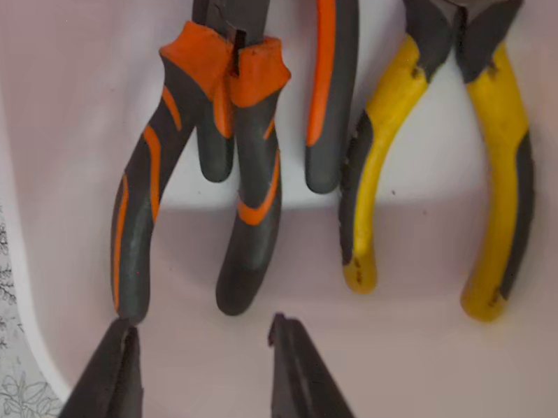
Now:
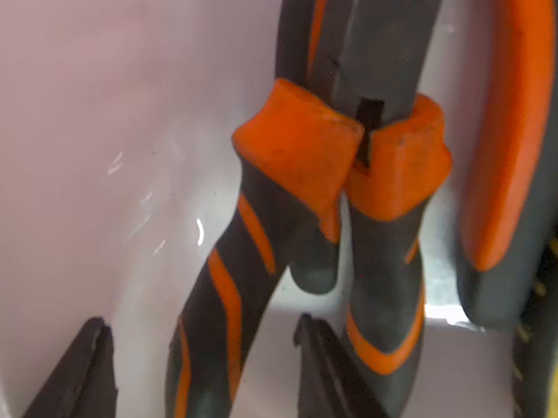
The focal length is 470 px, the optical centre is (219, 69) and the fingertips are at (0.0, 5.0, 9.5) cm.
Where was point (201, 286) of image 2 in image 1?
[137, 147]
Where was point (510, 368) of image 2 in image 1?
[337, 224]
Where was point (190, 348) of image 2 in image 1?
[126, 176]
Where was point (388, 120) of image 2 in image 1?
[248, 44]
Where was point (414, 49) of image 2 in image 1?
[261, 4]
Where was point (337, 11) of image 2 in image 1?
out of view
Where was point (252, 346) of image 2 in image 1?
[165, 180]
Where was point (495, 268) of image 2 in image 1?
[317, 142]
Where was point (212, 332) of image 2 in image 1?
[142, 167]
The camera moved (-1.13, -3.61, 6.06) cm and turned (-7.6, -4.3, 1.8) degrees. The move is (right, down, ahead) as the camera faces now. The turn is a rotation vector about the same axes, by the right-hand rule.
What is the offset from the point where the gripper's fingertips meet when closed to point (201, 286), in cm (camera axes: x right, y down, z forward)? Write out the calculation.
Same point in image 1: (137, 147)
Lens distortion: small
With the camera's turn undone = (137, 147) rotated by (7.6, 4.3, -1.8) degrees = (175, 85)
Shift in y = 85 - 286 = -201 px
Pixels from centre = 85 - 69 = 16 px
Depth = (focal length * move down - pixels from centre * move ahead) / shift = (470 * (-3.61) - 16 * 6.06) / (-201) = (-1696.7 - 96.96) / (-201) = -1793.66 / (-201) = 8.9 cm
Right of the camera: about -0.3 cm
Down from the camera: about 3.9 cm
Offset = (right, down, depth) - fingertips = (-0.3, 3.9, 8.9) - (0.0, 5.0, 9.5) = (-0.3, -1.1, -0.6) cm
Between the fingers? maybe
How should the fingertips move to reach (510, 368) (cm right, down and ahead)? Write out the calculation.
Same point in image 1: (337, 224)
Lens distortion: small
With the camera's turn undone = (337, 224) rotated by (7.6, 4.3, -1.8) degrees = (374, 156)
Shift in y = 156 - 368 = -212 px
Pixels from centre = 156 - 69 = 87 px
Depth = (focal length * move down - pixels from centre * move ahead) / shift = (470 * (-3.61) - 87 * 6.06) / (-212) = (-1696.7 - 527.22) / (-212) = -2223.92 / (-212) = 10.5 cm
Right of the camera: about 6.5 cm
Down from the camera: about 6.3 cm
Offset = (right, down, depth) - fingertips = (6.5, 6.3, 10.5) - (0.0, 5.0, 9.5) = (6.5, 1.3, 1.0) cm
Between the fingers? no
